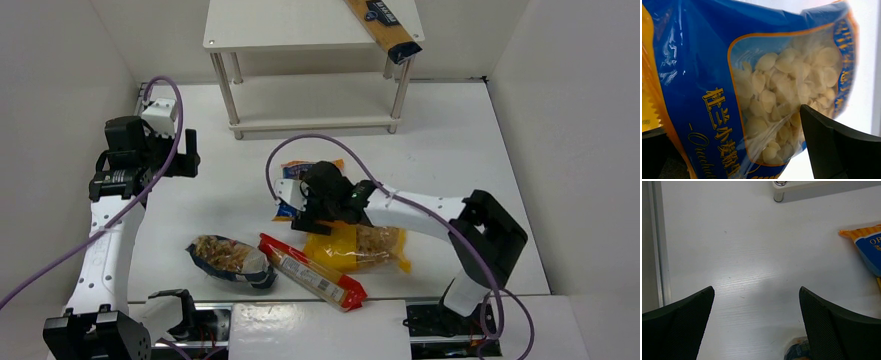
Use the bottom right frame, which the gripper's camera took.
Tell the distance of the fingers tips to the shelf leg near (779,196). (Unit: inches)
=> 11 in
